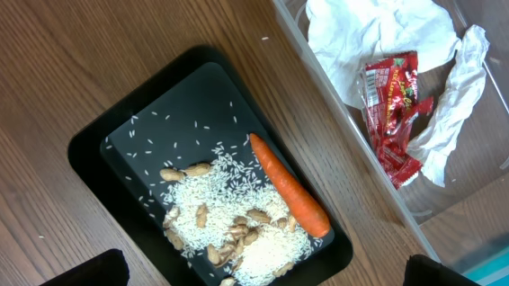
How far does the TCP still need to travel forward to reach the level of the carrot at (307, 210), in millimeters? Around 188 mm to go.
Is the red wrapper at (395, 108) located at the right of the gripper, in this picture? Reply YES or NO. YES
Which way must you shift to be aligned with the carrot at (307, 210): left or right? Right, no doubt.
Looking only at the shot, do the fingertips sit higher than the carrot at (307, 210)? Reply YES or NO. NO.
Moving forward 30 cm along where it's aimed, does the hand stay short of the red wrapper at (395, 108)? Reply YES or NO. NO
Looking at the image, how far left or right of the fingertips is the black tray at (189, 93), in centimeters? Should be 8.4 cm left.
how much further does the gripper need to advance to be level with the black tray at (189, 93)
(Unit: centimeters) Around 24.2 cm to go.
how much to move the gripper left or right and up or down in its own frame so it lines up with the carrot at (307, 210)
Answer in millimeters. You'd move 42 mm right and 111 mm down.
